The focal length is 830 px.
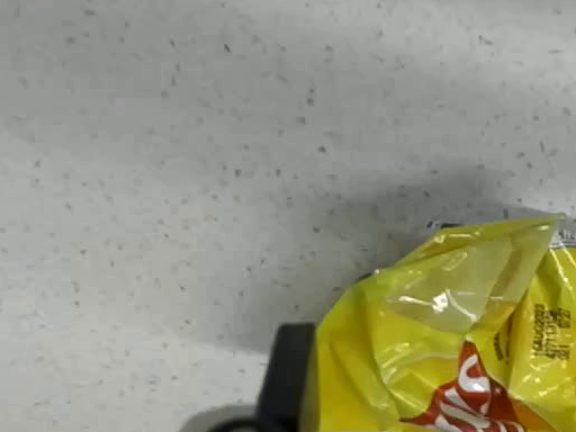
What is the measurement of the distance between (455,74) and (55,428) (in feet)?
0.76

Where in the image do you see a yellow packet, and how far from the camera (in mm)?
(546, 370), 259 mm

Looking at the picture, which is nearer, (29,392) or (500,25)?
(500,25)

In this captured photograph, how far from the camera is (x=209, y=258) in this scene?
29.6cm

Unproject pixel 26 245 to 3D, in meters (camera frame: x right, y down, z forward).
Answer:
(-0.092, 0.011, 0.307)

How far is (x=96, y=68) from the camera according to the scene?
0.866 feet

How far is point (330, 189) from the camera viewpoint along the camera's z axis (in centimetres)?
27.2

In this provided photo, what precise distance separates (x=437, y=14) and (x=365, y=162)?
5.3 cm

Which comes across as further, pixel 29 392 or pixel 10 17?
pixel 29 392

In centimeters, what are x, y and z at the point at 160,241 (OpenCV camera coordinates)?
(-4.4, 0.9, 29.6)

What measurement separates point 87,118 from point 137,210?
36 mm

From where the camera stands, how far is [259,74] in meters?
0.26

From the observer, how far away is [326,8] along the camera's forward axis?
0.785ft

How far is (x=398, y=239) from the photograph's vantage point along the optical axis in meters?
0.28

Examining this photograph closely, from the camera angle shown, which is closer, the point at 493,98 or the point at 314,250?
the point at 493,98

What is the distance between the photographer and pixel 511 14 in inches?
9.07

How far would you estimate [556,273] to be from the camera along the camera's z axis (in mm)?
257

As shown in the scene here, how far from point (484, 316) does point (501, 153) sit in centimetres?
5.2
